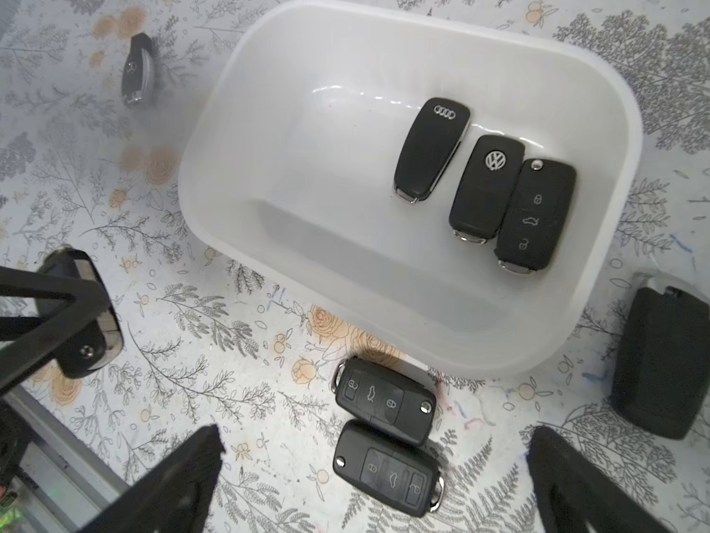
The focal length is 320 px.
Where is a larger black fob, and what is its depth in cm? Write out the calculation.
Position in the image: (667, 363)
Edges: (643, 429), (687, 291)
Size in the image = √((687 − 643)² + (429 − 291)²) = 145 px
Real size ≈ 7.4 cm
Depth = focal length × real size / size in the image = 320 × 7.4 / 145 = 16.3 cm
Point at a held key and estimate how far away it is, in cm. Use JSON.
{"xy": [108, 331], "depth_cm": 17.2}
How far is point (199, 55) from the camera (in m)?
0.32
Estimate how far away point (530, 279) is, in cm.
20.1
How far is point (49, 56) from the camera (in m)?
0.39
